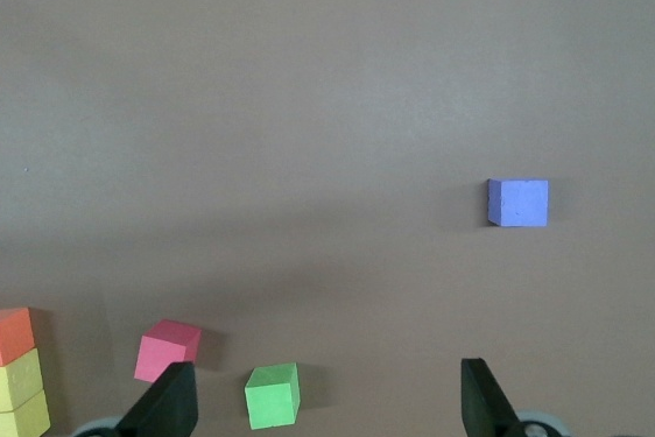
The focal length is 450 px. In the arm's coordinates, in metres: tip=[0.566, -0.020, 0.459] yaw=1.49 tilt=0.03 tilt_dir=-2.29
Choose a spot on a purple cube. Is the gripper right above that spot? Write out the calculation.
Purple cube: pixel (518, 202)
Where the gripper would land: (356, 211)
Error right in the picture ≈ 0.201 m
Error up in the picture ≈ 0.016 m
Picture right, in the arm's axes = (cos(yaw), sin(yaw)) = (cos(1.49), sin(1.49)) = (0.081, 0.997)
Picture up, in the arm's axes = (-sin(yaw), cos(yaw)) = (-0.997, 0.081)
Move = error right * picture right + error up * picture up = 0.201 * (0.081, 0.997) + 0.016 * (-0.997, 0.081) = (0.000, 0.202) m
Target = tip + move = (0.566, -0.020) + (0.000, 0.202) = (0.566, 0.182) m
Length of the move = sqrt(0.000^2 + 0.202^2) = 0.202 m
Lined up (within 0.02 m)? 0.202 >= 0.02, so no
